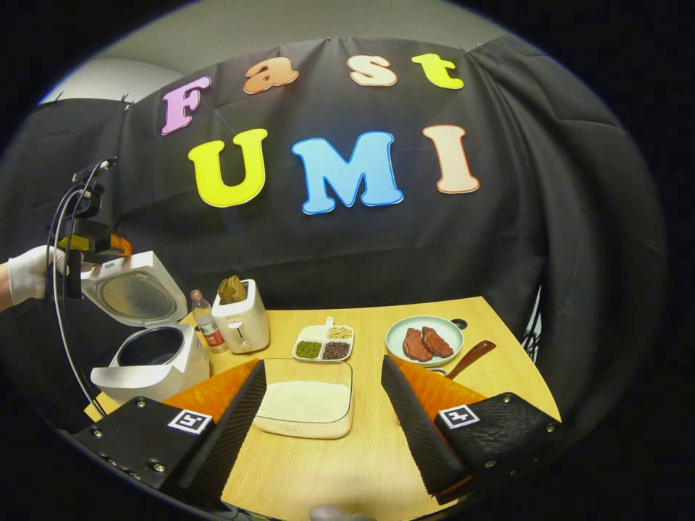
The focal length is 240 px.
the point at <323, 414> distance from viewpoint ... 354 mm
the point at <271, 100> camera depth ... 630 mm
distance from the point at <168, 163> to the point at <321, 341> ... 970 mm
depth gap the point at <168, 163> vs the point at <483, 337> ... 158 mm
the point at <305, 205> → the point at <323, 414> length ... 685 mm
true distance the point at <483, 337> to the point at <478, 256> ... 394 mm
camera depth of the point at <321, 341> ... 591 mm
